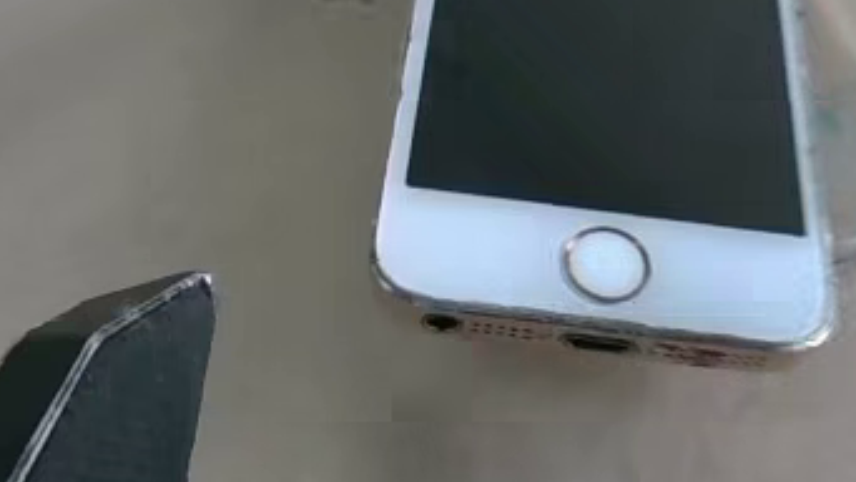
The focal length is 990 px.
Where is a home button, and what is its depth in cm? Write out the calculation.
Position in the image: (603, 259)
Edge pixels: (563, 264), (648, 264)
Size in the image = 648 - 563 = 85 px
True size ≈ 1.0 cm
Distance from the camera = focal length · true size / size in the image = 990 · 1.0 / 85 = 11.6 cm
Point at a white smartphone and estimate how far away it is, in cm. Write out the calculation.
Position in the image: (603, 189)
Edge pixels: (412, 18), (803, 70)
Size in the image = √((803 - 412)² + (70 - 18)²) = 394 px
True size ≈ 5.3 cm
Distance from the camera = focal length · true size / size in the image = 990 · 5.3 / 394 = 13.3 cm
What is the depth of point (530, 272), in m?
0.114
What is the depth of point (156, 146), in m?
0.141
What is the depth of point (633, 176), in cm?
12.3
